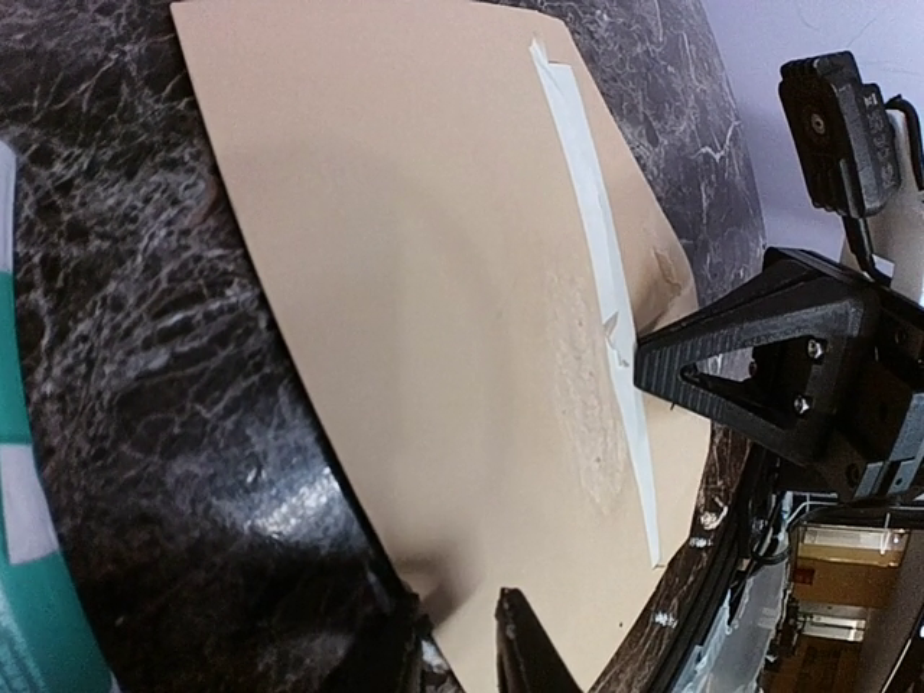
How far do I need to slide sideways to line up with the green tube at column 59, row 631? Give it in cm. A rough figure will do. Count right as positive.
-5
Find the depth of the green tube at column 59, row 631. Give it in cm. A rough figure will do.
4
